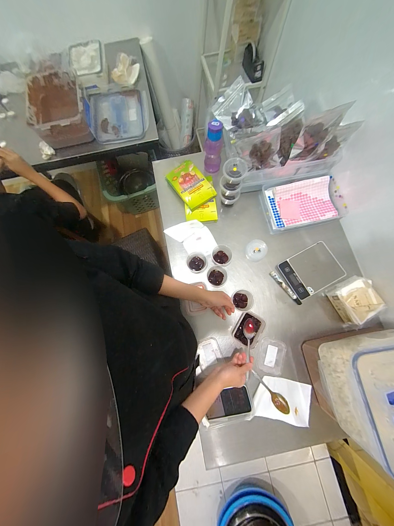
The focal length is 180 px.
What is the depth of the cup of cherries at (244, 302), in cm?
62.8
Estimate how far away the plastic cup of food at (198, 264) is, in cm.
67.8
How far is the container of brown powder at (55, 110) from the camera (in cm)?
79.8
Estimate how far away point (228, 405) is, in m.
0.557
